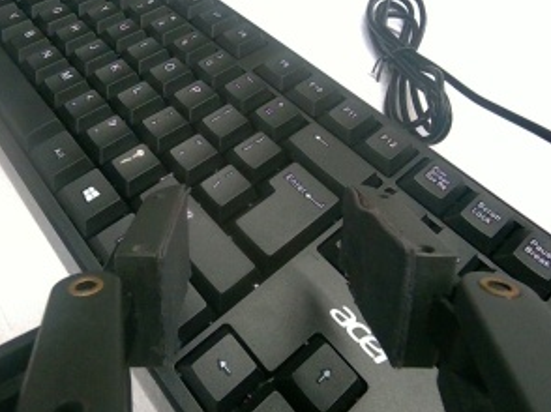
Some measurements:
the spot where the Shift key at pixel (278, 227) is: what camera-relative move (left/right, up/down, forward/back) gets the keyboard at pixel (137, 94) there? [inches]
2.1 inches to the right, 2.0 inches down, 1.3 inches back.
With fingers that open to 2 inches, is the Shift key narrow enough for the gripper to close around it?
Yes.
